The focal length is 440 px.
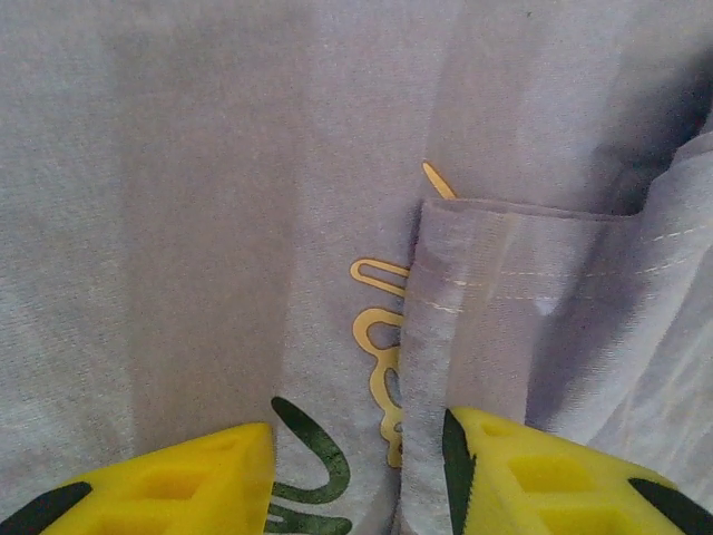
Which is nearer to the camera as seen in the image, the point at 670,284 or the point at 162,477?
the point at 162,477

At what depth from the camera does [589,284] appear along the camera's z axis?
0.12 metres

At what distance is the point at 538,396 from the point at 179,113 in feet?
0.37

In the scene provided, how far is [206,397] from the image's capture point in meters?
0.09

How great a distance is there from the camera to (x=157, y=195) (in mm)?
77

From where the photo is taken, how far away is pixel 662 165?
130mm

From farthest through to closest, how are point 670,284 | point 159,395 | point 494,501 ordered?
point 670,284 > point 159,395 > point 494,501

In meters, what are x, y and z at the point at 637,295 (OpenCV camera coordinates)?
(0.072, 0.007, 0.109)

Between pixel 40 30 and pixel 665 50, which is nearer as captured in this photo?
pixel 40 30

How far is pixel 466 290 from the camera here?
0.317 ft

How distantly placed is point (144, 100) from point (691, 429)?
0.20 m

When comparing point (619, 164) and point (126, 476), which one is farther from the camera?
point (619, 164)

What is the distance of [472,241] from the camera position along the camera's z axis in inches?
3.69

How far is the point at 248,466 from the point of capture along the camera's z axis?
77 millimetres

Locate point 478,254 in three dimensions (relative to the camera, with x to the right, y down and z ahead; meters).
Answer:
(0.028, -0.003, 0.097)

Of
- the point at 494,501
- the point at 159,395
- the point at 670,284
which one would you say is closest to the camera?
the point at 494,501

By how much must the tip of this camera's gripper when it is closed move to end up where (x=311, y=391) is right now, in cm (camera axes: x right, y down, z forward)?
(-1.0, -0.8, 0.2)

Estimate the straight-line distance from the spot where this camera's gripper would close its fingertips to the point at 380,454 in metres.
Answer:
0.02

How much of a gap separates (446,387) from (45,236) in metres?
0.09

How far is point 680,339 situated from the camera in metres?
0.15

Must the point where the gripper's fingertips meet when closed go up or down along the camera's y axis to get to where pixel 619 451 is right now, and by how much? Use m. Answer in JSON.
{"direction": "down", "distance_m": 0.027}

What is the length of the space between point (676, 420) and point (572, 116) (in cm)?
11.9

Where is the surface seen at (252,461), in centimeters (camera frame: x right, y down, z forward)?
(-1.8, 3.5, 7.8)

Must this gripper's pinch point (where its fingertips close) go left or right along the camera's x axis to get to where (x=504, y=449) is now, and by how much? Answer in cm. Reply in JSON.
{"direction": "right", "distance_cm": 2.4}

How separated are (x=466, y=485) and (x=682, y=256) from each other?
0.245 ft

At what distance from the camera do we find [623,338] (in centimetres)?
11.1

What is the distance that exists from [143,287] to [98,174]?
20 mm
